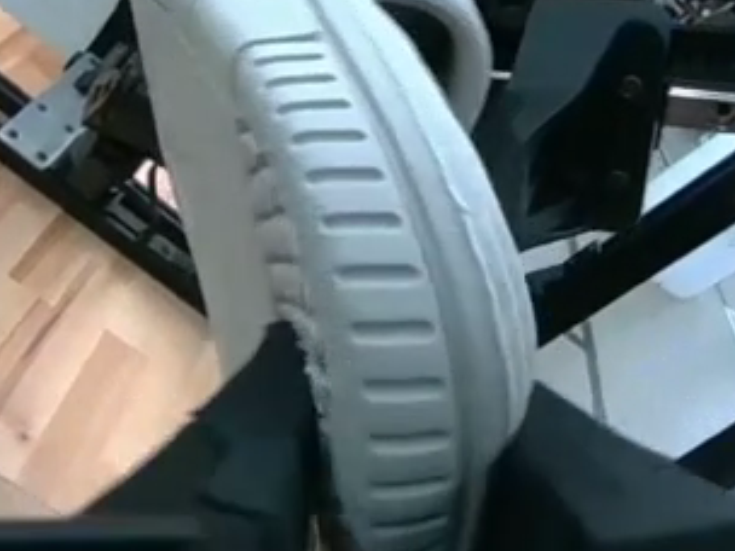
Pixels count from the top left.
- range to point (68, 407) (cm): 56.7
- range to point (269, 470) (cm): 6.8
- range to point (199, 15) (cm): 9.1
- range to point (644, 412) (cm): 317.1
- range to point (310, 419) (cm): 8.3
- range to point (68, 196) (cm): 66.1
